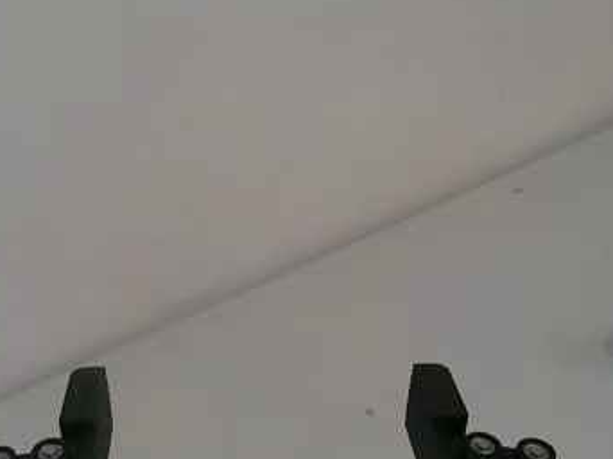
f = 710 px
**So how far away from us is point [587, 99] in this picture (centimeters)? Leave out the unit.**
74.1

**I want to know how far point [296, 303] is from point [36, 8]. (Unit: centimeters) Leave out the unit.**
26.1

**Now find how far point [543, 228] is from point [205, 156]. (Unit: centimeters) Leave out the unit.**
29.3

